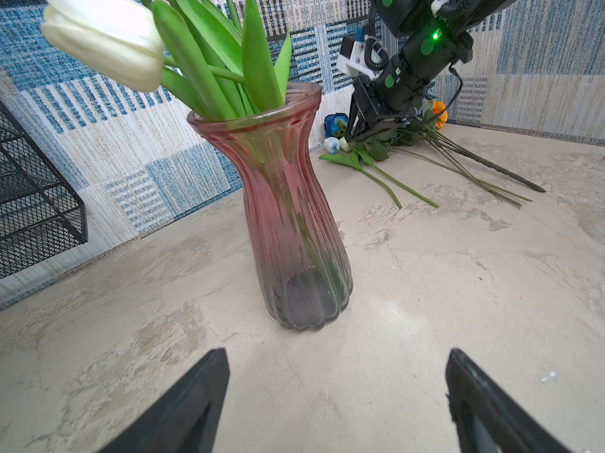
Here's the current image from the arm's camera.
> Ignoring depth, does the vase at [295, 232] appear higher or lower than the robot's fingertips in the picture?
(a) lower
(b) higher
b
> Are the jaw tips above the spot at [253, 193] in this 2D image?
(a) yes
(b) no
b
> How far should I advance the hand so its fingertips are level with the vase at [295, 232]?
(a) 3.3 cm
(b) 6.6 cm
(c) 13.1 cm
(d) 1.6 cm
c
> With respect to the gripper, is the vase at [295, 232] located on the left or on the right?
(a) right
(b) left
b
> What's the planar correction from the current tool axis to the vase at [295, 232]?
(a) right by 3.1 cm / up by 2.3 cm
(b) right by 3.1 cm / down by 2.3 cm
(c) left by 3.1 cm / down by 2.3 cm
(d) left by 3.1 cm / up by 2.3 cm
c
